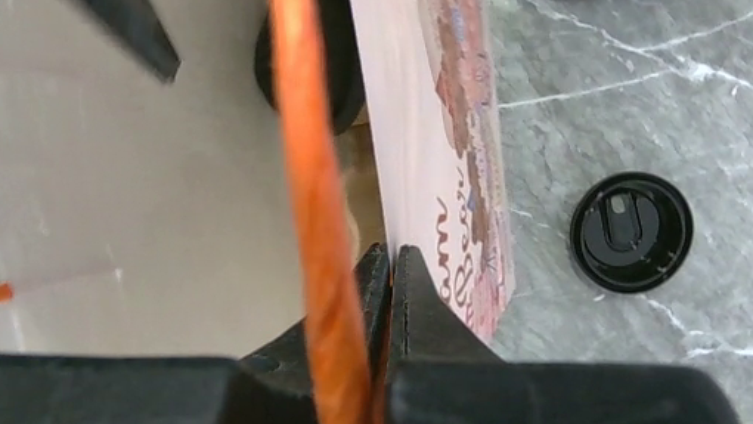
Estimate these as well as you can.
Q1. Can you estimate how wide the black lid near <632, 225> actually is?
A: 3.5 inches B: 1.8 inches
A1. A

